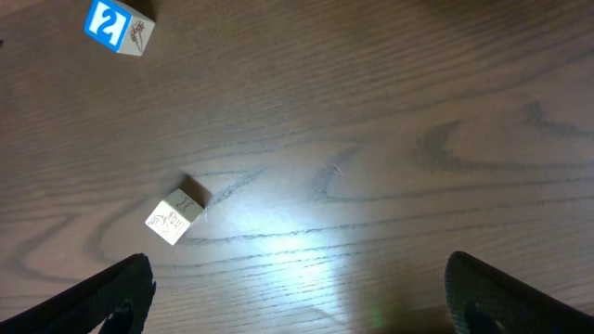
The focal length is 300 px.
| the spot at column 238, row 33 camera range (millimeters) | 232 |
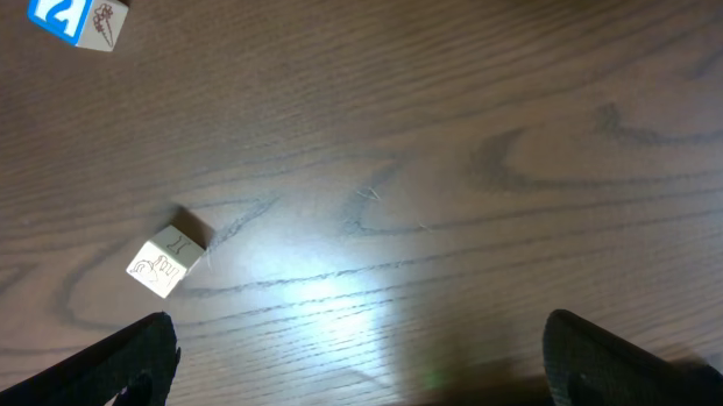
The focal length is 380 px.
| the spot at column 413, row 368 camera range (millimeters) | 285 |
